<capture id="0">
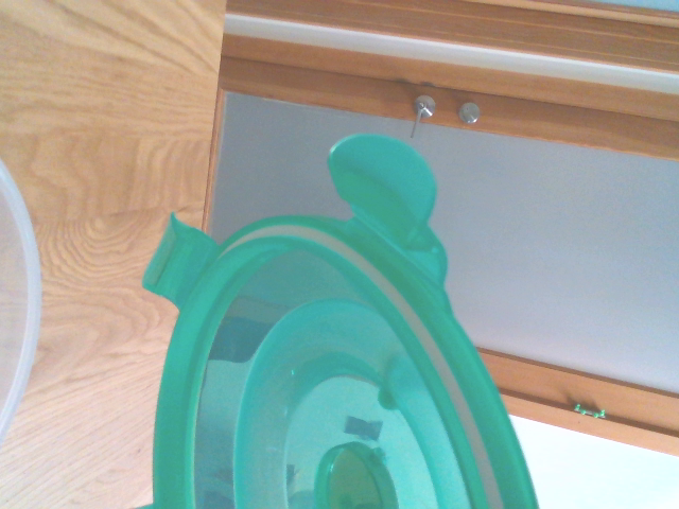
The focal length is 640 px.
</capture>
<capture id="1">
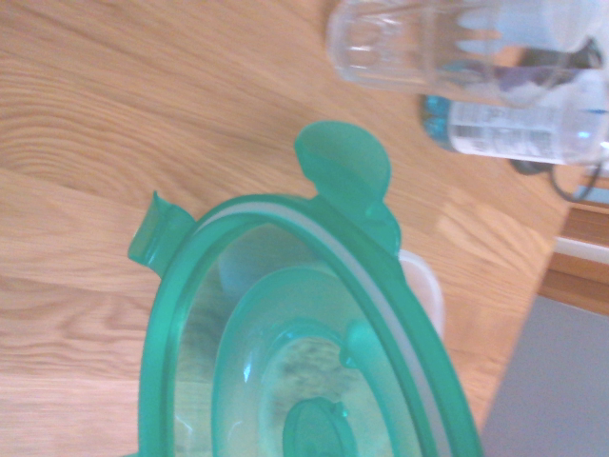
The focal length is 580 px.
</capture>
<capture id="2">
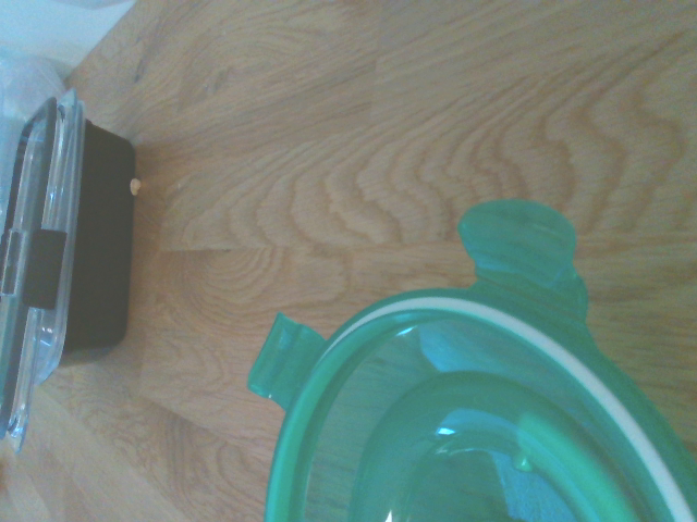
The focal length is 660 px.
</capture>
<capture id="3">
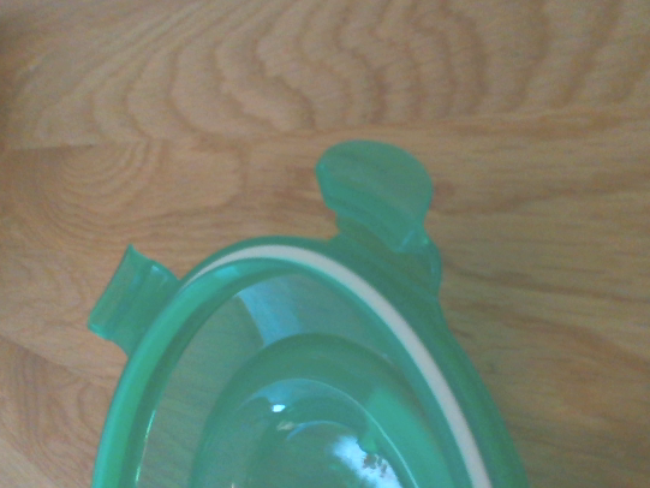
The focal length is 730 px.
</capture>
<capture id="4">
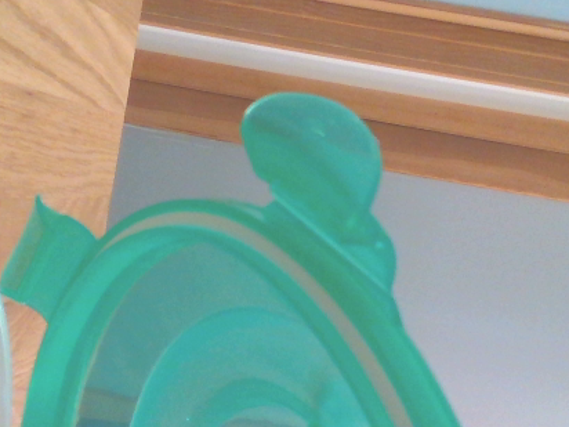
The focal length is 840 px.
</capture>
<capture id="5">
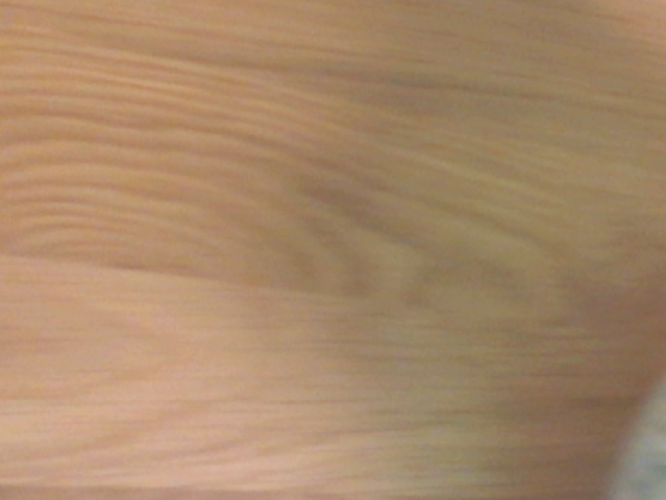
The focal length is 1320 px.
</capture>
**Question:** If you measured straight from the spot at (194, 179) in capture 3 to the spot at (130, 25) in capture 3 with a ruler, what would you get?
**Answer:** 0.3 ft

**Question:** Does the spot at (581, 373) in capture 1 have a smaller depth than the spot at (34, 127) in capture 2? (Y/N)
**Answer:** N

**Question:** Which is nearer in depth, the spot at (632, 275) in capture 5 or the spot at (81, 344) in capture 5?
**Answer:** The spot at (81, 344) in capture 5

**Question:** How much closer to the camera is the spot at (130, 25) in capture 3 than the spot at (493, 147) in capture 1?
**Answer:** 0.4 ft

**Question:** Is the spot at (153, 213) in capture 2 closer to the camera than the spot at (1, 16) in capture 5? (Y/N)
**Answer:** N

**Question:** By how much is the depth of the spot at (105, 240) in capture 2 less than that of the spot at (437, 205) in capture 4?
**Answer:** 5.0 ft

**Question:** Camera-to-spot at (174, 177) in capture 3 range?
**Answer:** 0.9 ft

